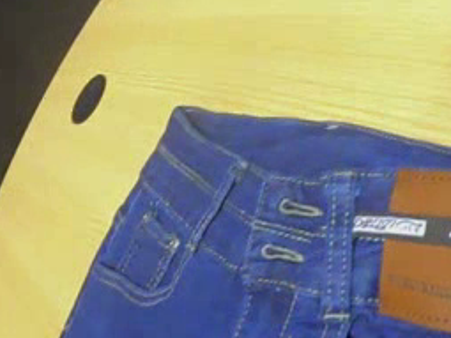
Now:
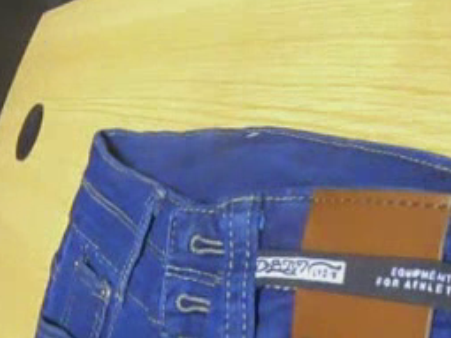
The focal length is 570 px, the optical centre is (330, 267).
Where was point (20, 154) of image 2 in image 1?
[76, 118]
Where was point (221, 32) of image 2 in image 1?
[301, 41]
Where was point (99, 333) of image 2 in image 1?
[162, 278]
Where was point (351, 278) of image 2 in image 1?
[429, 232]
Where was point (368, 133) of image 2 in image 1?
[424, 137]
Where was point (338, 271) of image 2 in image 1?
[420, 227]
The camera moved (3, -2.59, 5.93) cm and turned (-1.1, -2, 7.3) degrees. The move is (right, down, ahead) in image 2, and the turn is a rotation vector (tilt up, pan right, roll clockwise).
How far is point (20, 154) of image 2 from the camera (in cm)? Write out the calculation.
In image 1: (76, 118)
Lens distortion: too large to triangulate
Depth by eye ≈ 46.9 cm
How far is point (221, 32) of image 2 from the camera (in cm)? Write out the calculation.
In image 1: (301, 41)
Lens distortion: too large to triangulate
Depth by eye ≈ 28.0 cm
